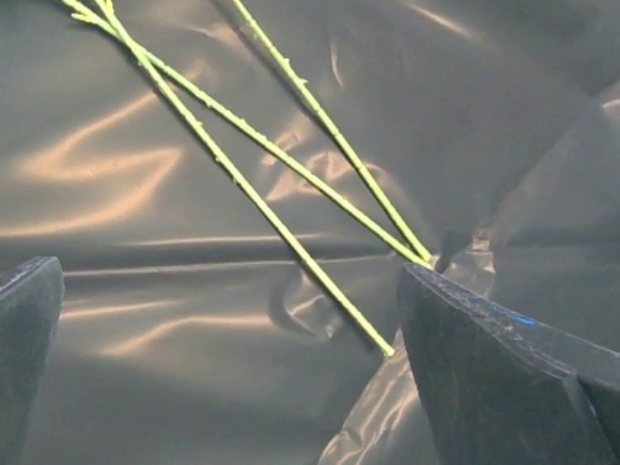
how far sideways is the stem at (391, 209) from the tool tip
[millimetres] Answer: right 117 millimeters
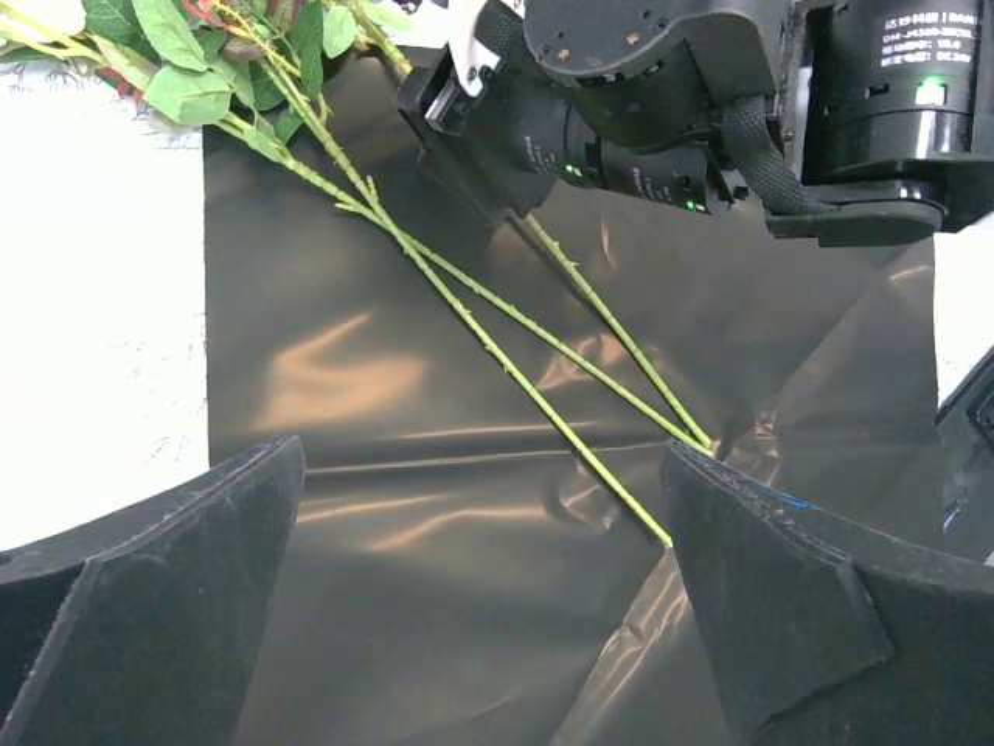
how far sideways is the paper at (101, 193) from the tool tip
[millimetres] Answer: left 215 millimeters
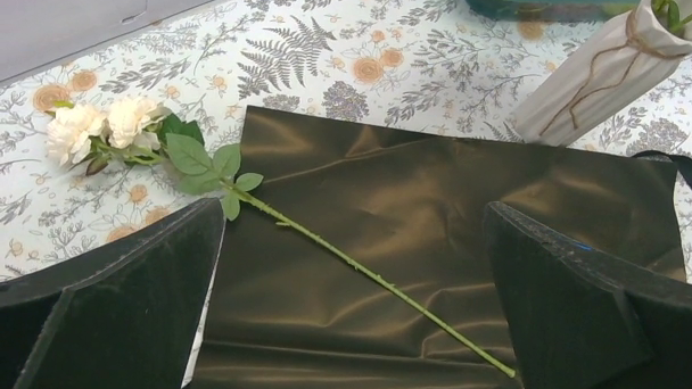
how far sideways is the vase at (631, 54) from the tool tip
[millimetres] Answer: right 254 millimeters
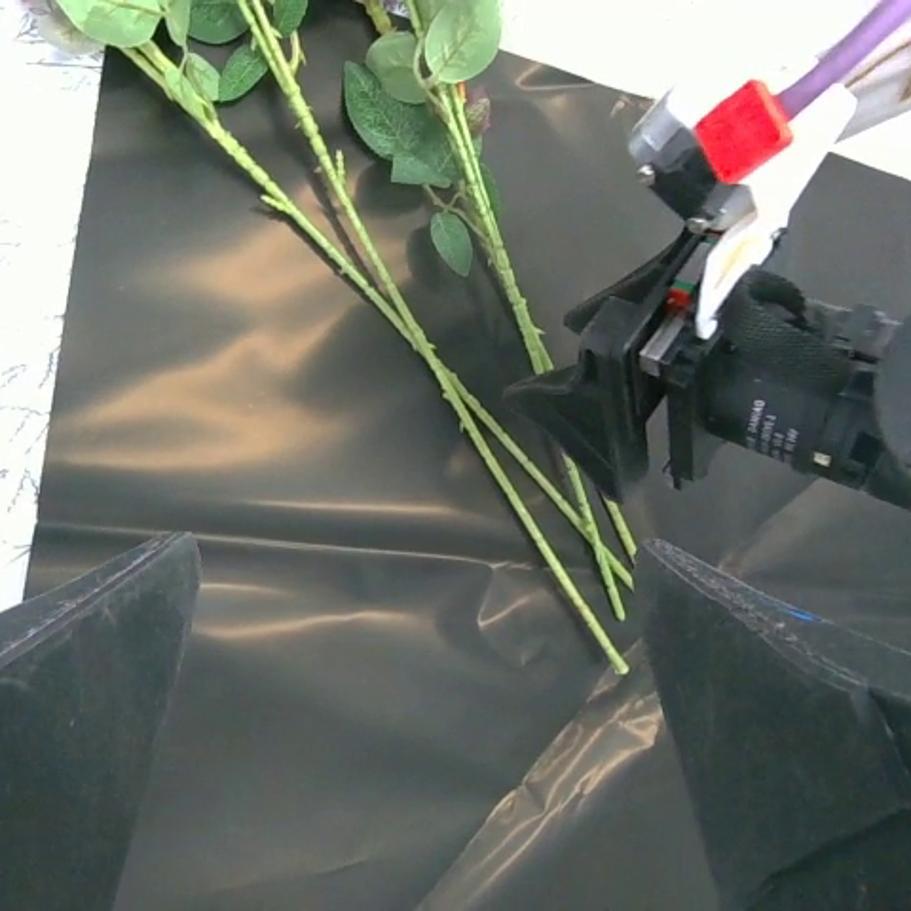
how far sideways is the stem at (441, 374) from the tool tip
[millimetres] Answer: right 11 millimeters
